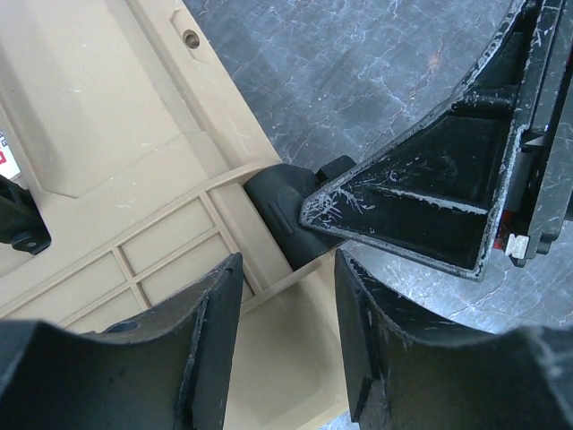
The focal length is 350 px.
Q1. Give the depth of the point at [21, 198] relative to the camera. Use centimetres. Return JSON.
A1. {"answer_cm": 16.0}

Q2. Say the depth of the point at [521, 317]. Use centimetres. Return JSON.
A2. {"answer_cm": 34.1}

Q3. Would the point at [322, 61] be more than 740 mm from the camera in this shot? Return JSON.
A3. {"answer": false}

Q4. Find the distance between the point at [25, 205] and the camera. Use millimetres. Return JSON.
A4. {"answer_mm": 161}

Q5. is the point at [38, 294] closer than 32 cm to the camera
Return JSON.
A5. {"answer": true}

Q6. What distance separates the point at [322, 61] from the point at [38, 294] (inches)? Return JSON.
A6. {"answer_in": 14.1}

